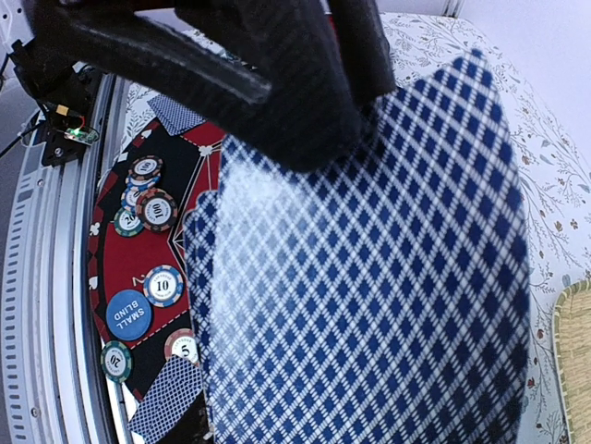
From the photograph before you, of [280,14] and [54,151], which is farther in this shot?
[54,151]

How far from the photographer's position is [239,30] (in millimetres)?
78

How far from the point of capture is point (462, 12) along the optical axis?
1.834ft

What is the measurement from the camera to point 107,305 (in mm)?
256

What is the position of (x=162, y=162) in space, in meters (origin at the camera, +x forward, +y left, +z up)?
(0.323, 0.150, 0.064)

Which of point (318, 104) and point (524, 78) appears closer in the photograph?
point (318, 104)

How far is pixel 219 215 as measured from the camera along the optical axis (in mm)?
65

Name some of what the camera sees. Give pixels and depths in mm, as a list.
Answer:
- blue small-blind button (127, 314): 250 mm

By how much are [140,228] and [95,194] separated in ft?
0.298

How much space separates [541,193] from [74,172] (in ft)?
2.011

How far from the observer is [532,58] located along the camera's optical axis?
0.431 m

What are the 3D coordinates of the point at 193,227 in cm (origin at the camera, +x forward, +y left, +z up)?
(6.7, 2.3, -0.2)

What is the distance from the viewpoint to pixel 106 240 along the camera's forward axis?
28.5 cm

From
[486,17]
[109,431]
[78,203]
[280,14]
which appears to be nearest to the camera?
[280,14]

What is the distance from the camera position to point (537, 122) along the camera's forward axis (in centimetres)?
40.3

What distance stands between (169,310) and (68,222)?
16.9 centimetres

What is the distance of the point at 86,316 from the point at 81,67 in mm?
420

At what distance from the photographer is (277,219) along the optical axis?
0.060 metres
